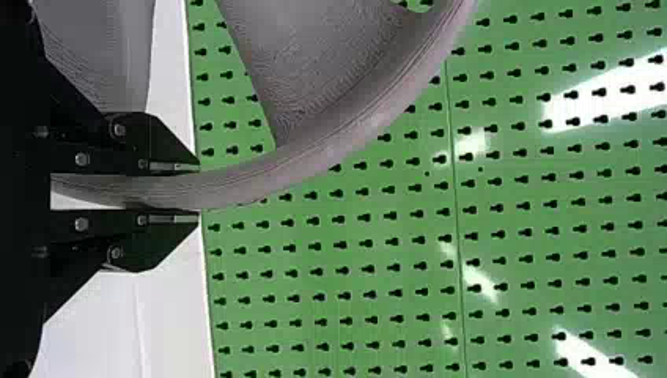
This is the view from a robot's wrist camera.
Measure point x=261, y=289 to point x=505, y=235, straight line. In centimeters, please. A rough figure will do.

approximately 48 centimeters

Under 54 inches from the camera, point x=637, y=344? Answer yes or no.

yes

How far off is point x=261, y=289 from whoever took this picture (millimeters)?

approximately 671 millimeters

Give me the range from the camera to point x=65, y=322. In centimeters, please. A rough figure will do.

approximately 36 centimeters

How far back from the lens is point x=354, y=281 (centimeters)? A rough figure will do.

approximately 66 centimeters

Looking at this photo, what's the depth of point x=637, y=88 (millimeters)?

approximately 614 millimeters

